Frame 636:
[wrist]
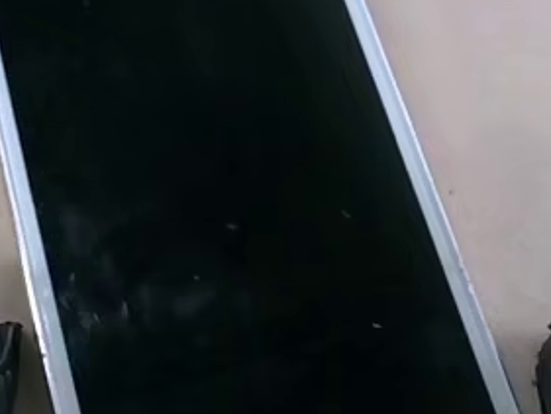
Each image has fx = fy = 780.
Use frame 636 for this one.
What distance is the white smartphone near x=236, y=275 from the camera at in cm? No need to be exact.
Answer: 10 cm
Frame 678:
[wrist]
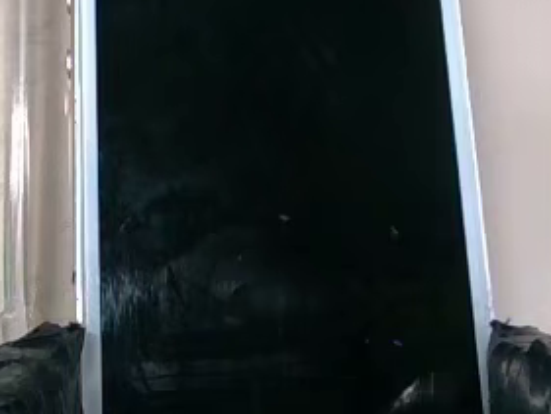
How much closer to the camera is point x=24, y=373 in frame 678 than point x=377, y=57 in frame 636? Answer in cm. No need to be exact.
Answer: 4 cm
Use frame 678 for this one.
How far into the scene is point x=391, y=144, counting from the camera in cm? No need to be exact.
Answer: 11 cm
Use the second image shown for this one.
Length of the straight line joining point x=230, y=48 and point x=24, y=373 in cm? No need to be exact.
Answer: 5 cm
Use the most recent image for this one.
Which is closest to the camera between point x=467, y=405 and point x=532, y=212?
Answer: point x=467, y=405
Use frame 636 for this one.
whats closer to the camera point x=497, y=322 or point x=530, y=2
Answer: point x=497, y=322
